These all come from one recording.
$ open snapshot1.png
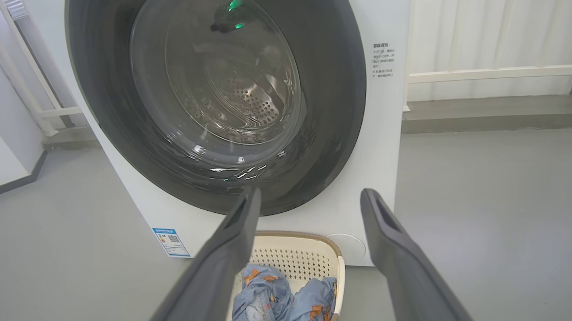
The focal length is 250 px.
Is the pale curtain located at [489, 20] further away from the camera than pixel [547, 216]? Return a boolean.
true
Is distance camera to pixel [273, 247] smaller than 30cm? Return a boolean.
false
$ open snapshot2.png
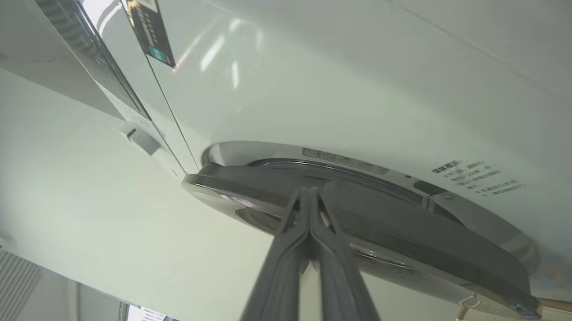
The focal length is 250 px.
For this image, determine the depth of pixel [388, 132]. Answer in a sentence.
It's 12.7cm away.
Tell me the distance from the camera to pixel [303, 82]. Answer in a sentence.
I'd say 12.4cm.
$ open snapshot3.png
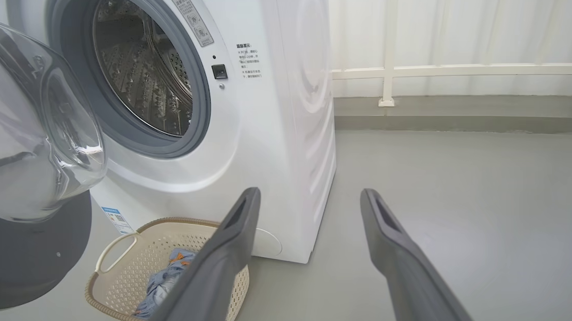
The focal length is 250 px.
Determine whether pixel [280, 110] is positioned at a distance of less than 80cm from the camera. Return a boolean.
true
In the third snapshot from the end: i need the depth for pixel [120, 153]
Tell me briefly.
About 55.2cm from the camera.
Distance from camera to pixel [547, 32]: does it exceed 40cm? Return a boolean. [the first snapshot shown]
true
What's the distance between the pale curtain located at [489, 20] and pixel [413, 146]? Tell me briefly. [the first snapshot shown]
About 64.1cm apart.
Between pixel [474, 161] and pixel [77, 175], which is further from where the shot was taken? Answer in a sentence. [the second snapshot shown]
My answer is pixel [77, 175].
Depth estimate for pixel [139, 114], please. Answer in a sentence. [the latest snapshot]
Its depth is about 64.8cm.
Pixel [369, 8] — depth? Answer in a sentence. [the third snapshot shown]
I'd estimate 109.8cm.
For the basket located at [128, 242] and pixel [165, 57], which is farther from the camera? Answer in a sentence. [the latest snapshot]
Pixel [165, 57] sits farther back.
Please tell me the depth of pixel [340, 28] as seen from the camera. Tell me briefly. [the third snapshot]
Roughly 118.0cm.
